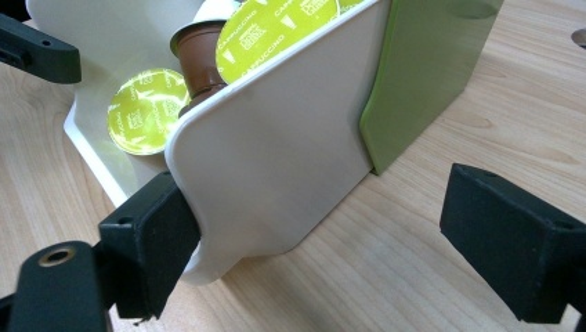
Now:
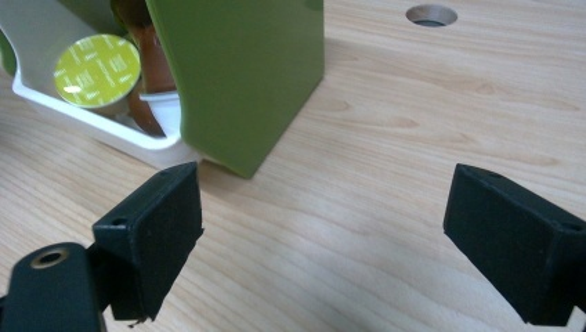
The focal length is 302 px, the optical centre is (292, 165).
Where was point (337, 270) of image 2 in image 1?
[466, 292]
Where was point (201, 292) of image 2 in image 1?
[321, 271]
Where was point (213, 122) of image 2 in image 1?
[383, 112]
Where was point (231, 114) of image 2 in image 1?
[396, 107]
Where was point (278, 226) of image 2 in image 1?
[404, 229]
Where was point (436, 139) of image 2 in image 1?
out of view
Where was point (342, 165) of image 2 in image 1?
hidden
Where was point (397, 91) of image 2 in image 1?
[552, 121]
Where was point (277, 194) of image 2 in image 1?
[405, 197]
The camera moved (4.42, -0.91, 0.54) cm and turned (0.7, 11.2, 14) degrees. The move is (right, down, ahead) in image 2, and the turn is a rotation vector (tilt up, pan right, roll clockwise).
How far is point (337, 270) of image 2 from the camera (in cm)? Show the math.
Match in image 1: (466, 292)
Lens distortion: small
With the camera's turn undone = (466, 292) rotated by (-0.7, -11.2, -14) degrees = (418, 249)
Shift in x = 418 - 337 = 81 px
Pixels from centre = 418 - 292 = 126 px
Depth = (focal length × move right - pixels from centre × move ahead) / shift = (302 × 4.42 - 126 × 0.54) / 81 = (1334.84 - 68.04) / 81 = 1266.8 / 81 = 15.6 cm
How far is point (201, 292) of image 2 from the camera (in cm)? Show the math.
Match in image 1: (321, 271)
Lens distortion: small
With the camera's turn undone = (321, 271) rotated by (-0.7, -11.2, -14) degrees = (288, 271)
Shift in x = 288 - 201 = 87 px
Pixels from centre = 288 - 292 = -4 px
Depth = (focal length × move right - pixels from centre × move ahead) / shift = (302 × 4.42 - (-4) × 0.54) / 87 = (1334.84 - (-2.16)) / 87 = 1337 / 87 = 15.4 cm
